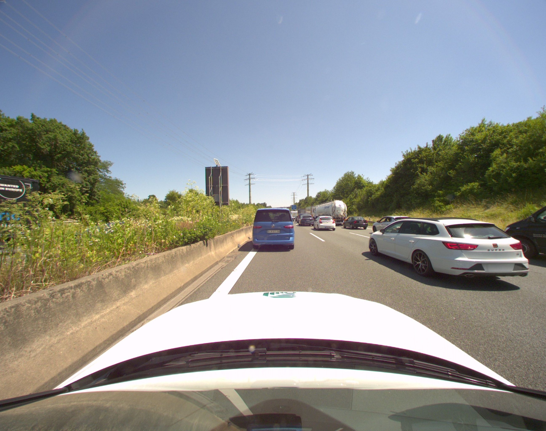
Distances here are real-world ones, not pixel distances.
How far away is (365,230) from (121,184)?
67.5m

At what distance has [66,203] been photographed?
2.43 m

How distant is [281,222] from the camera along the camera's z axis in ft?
28.5

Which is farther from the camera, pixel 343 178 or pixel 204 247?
pixel 343 178

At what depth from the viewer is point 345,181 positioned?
64.4 m

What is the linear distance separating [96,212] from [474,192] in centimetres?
4592

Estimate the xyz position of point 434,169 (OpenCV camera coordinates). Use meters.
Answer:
(24.06, -6.72, 31.27)

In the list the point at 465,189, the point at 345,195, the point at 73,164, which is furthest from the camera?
the point at 345,195

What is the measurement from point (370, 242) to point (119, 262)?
7.72m

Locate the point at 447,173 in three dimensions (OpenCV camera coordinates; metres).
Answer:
(23.13, -5.40, 27.65)

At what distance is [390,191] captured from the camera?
3701 cm

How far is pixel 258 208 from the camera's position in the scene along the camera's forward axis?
9166 millimetres

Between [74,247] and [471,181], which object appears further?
[471,181]

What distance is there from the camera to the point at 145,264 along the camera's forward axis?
3.57 metres

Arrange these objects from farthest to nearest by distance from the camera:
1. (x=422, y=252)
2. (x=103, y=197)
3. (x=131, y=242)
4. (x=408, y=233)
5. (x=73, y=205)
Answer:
(x=103, y=197)
(x=408, y=233)
(x=422, y=252)
(x=131, y=242)
(x=73, y=205)

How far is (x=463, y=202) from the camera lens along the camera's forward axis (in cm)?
2257

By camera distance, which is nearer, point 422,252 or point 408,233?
point 422,252

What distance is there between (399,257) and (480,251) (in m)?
2.03

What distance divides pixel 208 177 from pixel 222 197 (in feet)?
4.48

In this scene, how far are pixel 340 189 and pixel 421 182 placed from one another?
38652mm

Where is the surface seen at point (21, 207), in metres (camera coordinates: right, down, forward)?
(-2.85, -0.08, 2.28)

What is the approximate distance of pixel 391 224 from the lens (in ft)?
22.0

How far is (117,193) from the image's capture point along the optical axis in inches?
2233
